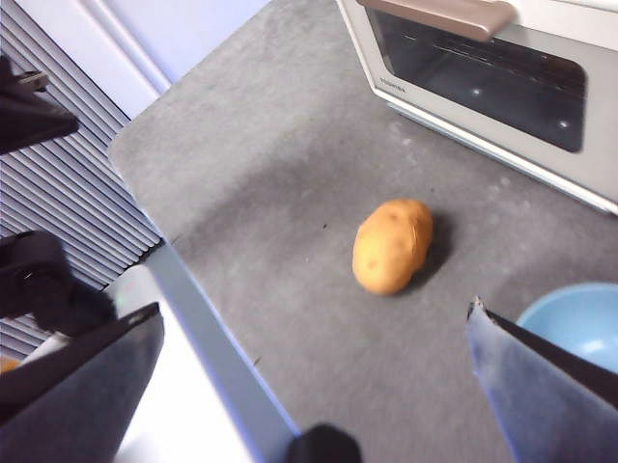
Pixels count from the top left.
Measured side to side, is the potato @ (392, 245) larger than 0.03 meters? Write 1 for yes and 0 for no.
1
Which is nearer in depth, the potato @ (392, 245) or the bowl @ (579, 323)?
The bowl.
